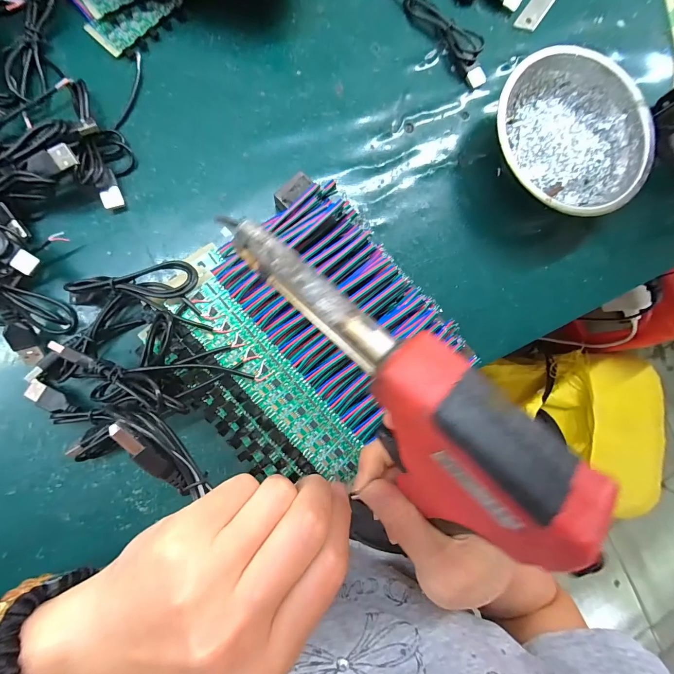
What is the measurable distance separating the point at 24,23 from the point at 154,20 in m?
0.09

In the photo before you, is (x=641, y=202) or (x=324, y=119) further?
(x=641, y=202)

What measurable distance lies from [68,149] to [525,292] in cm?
34.8

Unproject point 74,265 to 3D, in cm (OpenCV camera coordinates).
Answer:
(-18.9, -5.1, 23.7)

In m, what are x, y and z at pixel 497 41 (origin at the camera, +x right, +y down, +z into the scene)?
(0.142, -0.261, 0.293)

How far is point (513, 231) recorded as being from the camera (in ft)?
0.95

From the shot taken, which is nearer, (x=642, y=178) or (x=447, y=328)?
(x=447, y=328)

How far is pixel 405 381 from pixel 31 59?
34.5cm

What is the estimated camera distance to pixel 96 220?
24.0cm

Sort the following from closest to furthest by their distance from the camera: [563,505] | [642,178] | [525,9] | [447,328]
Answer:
1. [563,505]
2. [447,328]
3. [642,178]
4. [525,9]

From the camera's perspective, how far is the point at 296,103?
0.26 m

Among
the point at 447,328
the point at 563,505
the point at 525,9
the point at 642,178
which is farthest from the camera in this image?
the point at 525,9

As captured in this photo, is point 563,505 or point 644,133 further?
point 644,133

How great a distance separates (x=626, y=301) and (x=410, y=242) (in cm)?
37.4

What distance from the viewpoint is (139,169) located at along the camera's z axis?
246mm

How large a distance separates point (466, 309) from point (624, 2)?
349 mm

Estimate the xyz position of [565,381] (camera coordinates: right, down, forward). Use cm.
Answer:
(61.6, 12.1, 89.2)

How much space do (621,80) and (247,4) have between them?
30.7cm

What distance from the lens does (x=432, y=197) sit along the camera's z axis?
0.28 metres

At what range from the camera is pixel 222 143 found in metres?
0.26

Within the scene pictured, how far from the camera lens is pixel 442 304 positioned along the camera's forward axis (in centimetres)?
27.1

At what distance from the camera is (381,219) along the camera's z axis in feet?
0.88

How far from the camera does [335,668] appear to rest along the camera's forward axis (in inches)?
7.85
